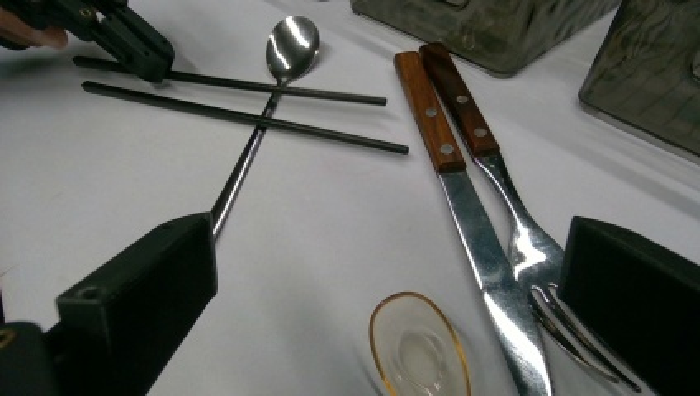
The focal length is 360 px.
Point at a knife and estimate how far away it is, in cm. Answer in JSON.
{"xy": [502, 292], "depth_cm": 12.7}
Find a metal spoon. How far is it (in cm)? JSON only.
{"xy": [293, 42], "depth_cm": 23.4}
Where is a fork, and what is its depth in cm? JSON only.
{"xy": [535, 253], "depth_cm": 13.5}
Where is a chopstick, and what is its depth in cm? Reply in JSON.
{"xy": [86, 61], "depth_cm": 27.7}
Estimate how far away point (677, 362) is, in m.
0.062
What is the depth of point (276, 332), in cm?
12.9
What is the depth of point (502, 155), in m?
0.171
